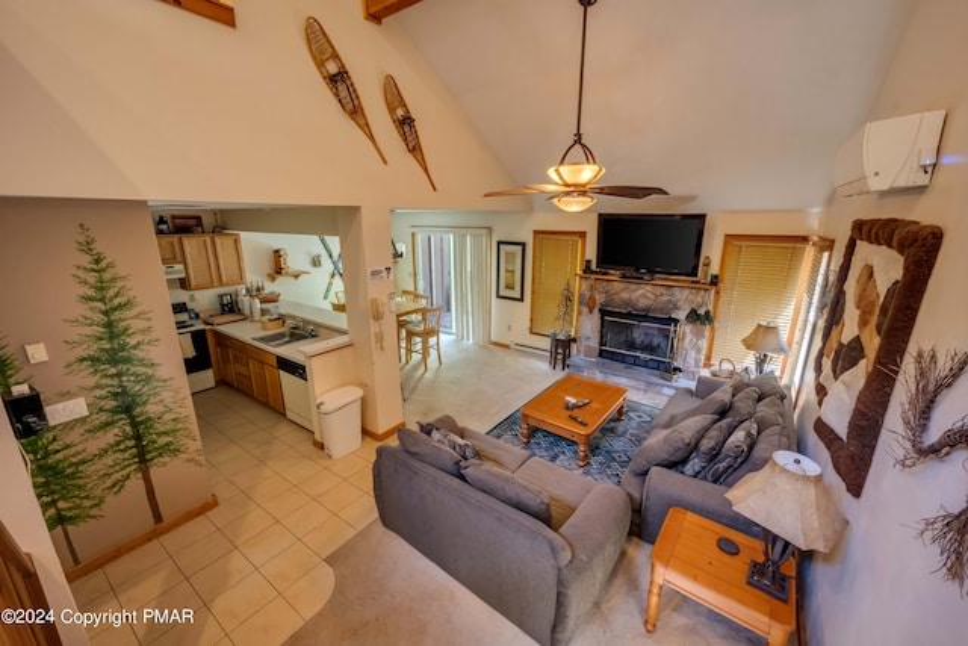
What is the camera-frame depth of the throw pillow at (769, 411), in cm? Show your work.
Edge pixels: (769, 396), (769, 428)
True size across the line of sight ≈ 22.7 cm
Apparent size = 428 − 396 = 32 px
Focal length ≈ 400 px
Depth = focal length × true size ÷ apparent size = 400 × 22.7 ÷ 32 = 283.8 cm
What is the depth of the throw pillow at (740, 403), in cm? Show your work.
Edge pixels: (752, 386), (737, 419)
True size across the line of sight ≈ 28.5 cm
Apparent size = √((752 − 737)² + (419 − 386)²) = 36 px
Depth = focal length × true size ÷ apparent size = 400 × 28.5 ÷ 36 = 316.7 cm
